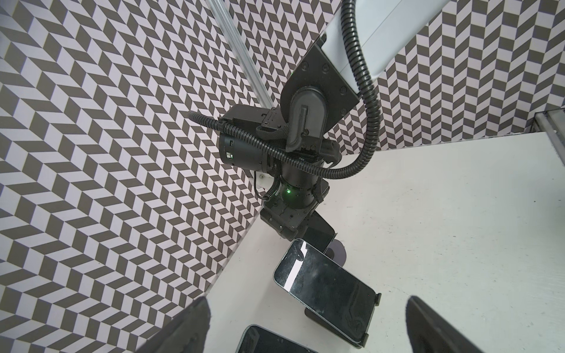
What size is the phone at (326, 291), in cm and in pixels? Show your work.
Actual size ~ 14.7 cm
Opposite edges: (281, 260), (369, 322)
Size in the image = sqrt((369 - 281)**2 + (322 - 260)**2) = 108 px
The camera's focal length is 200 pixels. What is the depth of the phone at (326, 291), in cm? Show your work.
Depth = focal length * actual size / size in the image = 200 * 14.7 / 108 = 27.2 cm
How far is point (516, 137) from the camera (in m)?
0.439
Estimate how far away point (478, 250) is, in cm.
32.7
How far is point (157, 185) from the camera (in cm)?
46.0
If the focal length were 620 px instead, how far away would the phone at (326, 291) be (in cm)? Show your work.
Depth = focal length * actual size / size in the image = 620 * 14.7 / 108 = 84.4 cm
